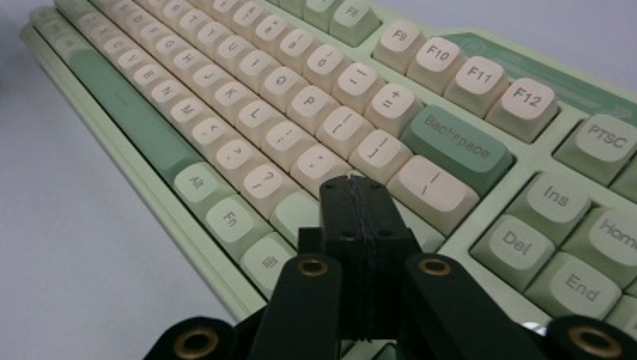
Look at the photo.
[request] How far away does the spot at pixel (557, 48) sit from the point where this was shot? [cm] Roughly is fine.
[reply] Maybe 19 centimetres.
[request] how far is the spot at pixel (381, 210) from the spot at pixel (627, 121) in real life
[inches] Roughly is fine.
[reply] Roughly 4 inches.
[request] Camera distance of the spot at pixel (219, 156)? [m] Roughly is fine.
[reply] About 0.15 metres from the camera.
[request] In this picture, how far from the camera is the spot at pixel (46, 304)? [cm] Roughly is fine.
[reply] Around 16 centimetres.
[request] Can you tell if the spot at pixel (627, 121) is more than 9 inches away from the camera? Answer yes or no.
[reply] no
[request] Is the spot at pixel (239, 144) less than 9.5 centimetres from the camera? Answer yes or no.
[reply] no
